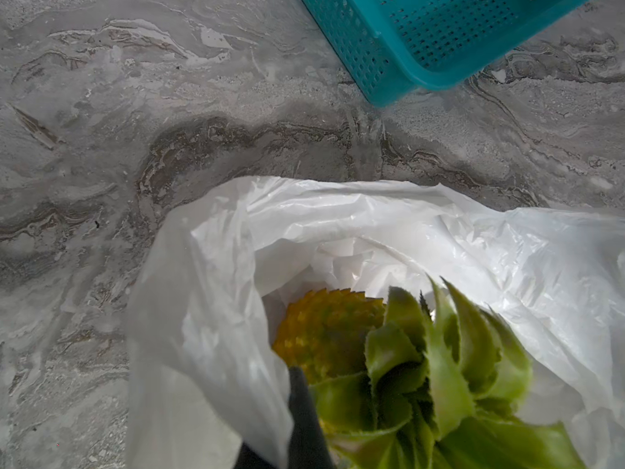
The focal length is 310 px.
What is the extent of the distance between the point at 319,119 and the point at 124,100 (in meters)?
0.193

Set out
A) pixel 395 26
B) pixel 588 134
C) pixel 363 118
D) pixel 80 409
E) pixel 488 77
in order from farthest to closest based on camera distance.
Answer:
pixel 588 134 → pixel 488 77 → pixel 395 26 → pixel 363 118 → pixel 80 409

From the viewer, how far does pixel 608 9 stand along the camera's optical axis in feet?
1.576

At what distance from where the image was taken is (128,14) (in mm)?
284

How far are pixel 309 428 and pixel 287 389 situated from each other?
0.014m

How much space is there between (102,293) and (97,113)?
0.507 ft

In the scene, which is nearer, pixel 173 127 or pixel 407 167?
pixel 173 127

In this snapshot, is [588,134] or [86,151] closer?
[86,151]

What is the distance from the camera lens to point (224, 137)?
0.962 ft

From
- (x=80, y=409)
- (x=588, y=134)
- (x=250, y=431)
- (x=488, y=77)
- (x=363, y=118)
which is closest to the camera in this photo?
(x=250, y=431)

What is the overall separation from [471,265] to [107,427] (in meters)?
0.307

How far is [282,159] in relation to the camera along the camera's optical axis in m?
0.306

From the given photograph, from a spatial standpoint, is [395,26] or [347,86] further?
[395,26]

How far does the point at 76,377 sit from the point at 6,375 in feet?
0.161

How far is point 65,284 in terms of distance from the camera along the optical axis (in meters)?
0.241

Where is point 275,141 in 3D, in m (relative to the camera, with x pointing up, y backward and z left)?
(0.089, -0.307, 0.039)

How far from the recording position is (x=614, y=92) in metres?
0.451

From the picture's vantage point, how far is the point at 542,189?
388 mm

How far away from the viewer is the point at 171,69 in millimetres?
288

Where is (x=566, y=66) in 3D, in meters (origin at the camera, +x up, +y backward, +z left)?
(0.216, -0.436, -0.345)

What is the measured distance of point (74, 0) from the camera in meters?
0.272

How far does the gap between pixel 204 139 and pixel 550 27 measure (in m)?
0.501

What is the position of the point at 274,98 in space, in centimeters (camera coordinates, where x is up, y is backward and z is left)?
(13.5, -31.4, 4.1)
